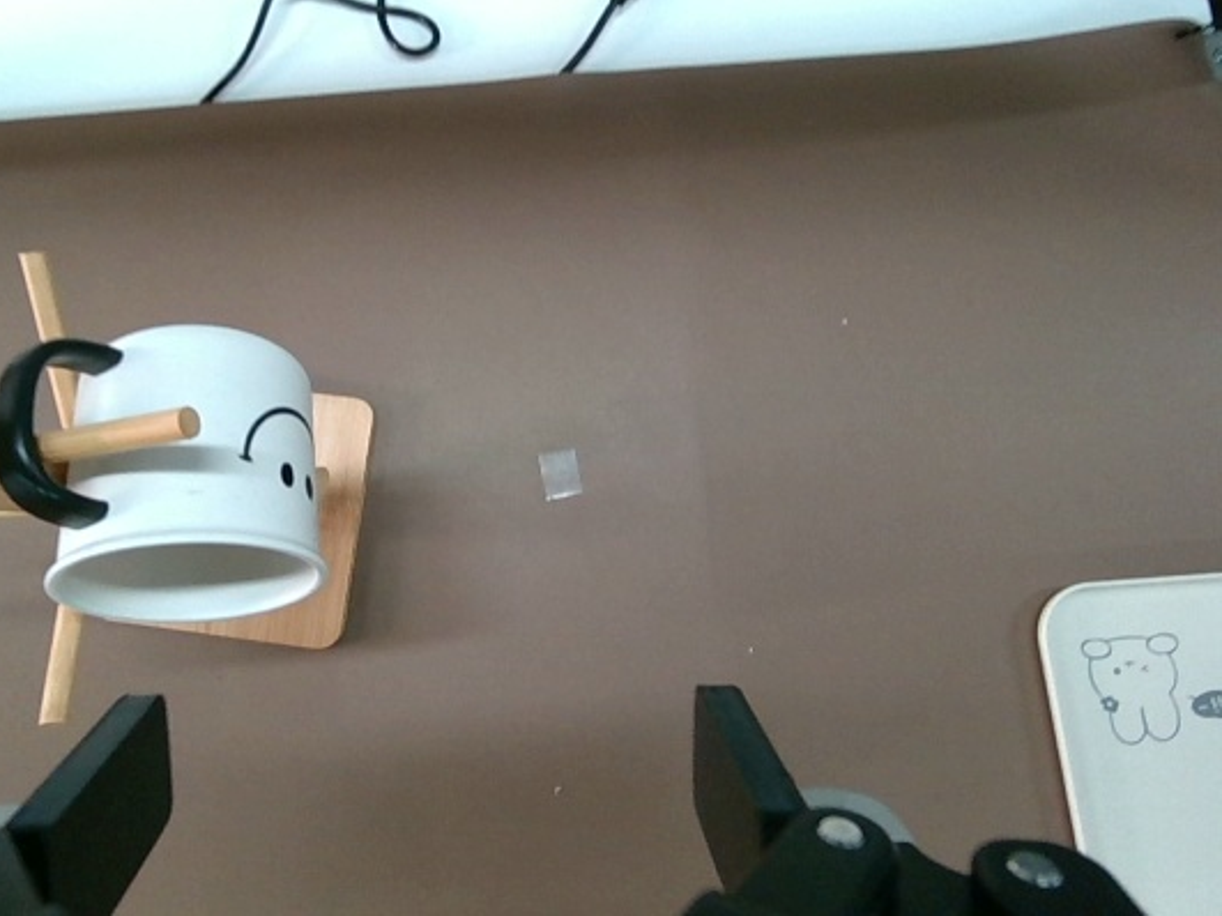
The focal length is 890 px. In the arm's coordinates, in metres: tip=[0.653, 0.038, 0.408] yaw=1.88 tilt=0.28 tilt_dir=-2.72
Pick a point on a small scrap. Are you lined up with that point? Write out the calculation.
Small scrap: pixel (562, 477)
Going straight down, the gripper lands at: (502, 596)
Gap right in the picture: about 0.040 m
Gap up in the picture: about 0.074 m
Picture right, in the arm's axes = (cos(yaw), sin(yaw)) = (cos(1.88), sin(1.88)) = (-0.304, 0.953)
Picture up, in the arm's axes = (-sin(yaw), cos(yaw)) = (-0.953, -0.304)
Move = gap right * picture right + gap up * picture up = 0.040 * (-0.304, 0.953) + 0.074 * (-0.953, -0.304) = (-0.083, 0.016) m
New position = tip + move = (0.653, 0.038) + (-0.083, 0.016) = (0.570, 0.054) m
Distance to move = sqrt((-0.083)^2 + 0.016^2) = 0.085 m
Lined up (within 0.02 m)? 0.085 >= 0.02, so no
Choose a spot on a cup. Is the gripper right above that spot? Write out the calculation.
Cup: pixel (199, 477)
Going straight down, the gripper lands at: (502, 596)
Gap right in the picture: about -0.091 m
Gap up in the picture: about 0.054 m
Picture right, in the arm's axes = (cos(yaw), sin(yaw)) = (cos(1.88), sin(1.88)) = (-0.304, 0.953)
Picture up, in the arm's axes = (-sin(yaw), cos(yaw)) = (-0.953, -0.304)
Move = gap right * picture right + gap up * picture up = -0.091 * (-0.304, 0.953) + 0.054 * (-0.953, -0.304) = (-0.024, -0.103) m
New position = tip + move = (0.653, 0.038) + (-0.024, -0.103) = (0.629, -0.065) m
Distance to move = sqrt((-0.024)^2 + (-0.103)^2) = 0.106 m
Lined up (within 0.02 m)? 0.106 >= 0.02, so no
